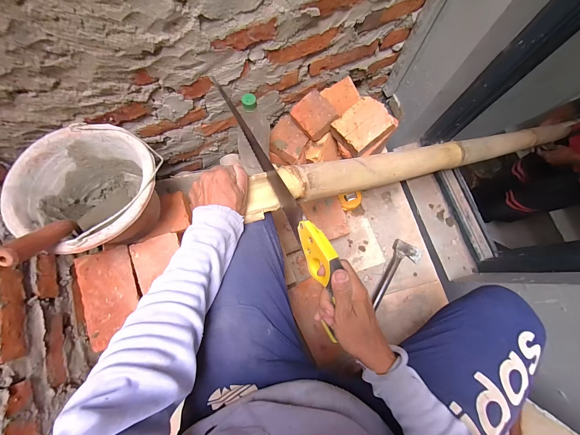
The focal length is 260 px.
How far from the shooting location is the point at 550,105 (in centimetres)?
131.6

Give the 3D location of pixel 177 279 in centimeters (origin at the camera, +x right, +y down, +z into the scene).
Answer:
(-13.9, 7.6, 32.1)

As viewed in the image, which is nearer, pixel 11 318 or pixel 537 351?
pixel 537 351

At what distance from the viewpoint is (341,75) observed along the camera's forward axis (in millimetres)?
704

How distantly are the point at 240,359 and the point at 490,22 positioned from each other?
70.8cm

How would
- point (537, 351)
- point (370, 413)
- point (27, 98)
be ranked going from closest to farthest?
point (370, 413) → point (537, 351) → point (27, 98)

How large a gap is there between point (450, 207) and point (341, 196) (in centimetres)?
44.2

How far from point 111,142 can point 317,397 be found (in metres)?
0.578

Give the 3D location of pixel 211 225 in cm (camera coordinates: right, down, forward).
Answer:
(-10.7, 1.1, 35.8)

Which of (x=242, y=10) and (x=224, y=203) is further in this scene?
(x=242, y=10)

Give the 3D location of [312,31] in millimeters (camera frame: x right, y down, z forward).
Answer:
(47, -386, 542)

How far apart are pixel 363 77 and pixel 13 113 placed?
30.98 inches

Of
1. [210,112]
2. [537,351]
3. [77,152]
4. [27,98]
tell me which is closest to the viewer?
[537,351]

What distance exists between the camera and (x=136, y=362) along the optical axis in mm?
256

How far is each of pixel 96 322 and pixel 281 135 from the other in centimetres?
57.3

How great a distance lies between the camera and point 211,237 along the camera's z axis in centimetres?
35.2

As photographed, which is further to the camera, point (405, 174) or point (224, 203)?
point (405, 174)

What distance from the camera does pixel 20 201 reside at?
467 millimetres

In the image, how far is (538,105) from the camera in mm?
1351

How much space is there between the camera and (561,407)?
57.7 centimetres

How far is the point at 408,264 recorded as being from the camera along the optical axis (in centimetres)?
68.9

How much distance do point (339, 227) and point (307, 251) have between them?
310 mm

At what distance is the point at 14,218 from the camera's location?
441mm
